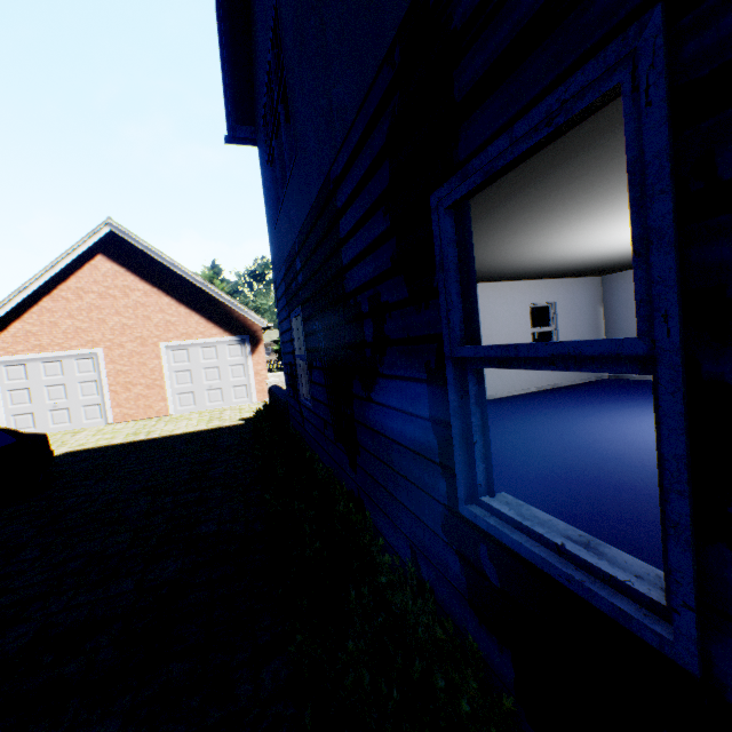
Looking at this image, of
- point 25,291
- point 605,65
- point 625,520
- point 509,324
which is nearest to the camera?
point 605,65

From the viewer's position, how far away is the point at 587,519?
348 cm

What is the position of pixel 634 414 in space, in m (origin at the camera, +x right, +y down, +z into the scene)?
(5.14, 0.93, 7.01)

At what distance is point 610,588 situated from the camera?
1.16m

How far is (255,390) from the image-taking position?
53.5ft

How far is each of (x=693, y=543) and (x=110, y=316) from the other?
57.5 ft

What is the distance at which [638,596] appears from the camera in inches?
42.6

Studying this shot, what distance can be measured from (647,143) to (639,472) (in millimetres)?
4746

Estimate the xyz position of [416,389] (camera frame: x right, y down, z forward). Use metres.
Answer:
(0.31, 0.14, 2.20)

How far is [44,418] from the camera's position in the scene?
13836 millimetres

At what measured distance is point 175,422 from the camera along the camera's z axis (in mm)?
14023

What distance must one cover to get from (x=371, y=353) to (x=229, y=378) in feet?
47.3

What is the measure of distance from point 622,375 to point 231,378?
1455 centimetres

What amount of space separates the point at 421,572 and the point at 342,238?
8.80ft

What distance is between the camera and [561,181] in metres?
3.47

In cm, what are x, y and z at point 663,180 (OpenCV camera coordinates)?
(69, -43, 85)

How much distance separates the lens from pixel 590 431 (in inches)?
245

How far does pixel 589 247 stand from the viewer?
22.2ft

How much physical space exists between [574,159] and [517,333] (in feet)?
26.0

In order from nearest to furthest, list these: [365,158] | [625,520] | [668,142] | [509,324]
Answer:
[668,142] < [365,158] < [625,520] < [509,324]

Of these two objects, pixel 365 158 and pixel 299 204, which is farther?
pixel 299 204

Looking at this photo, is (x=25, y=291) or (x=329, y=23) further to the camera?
(x=25, y=291)

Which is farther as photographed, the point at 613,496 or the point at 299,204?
the point at 299,204
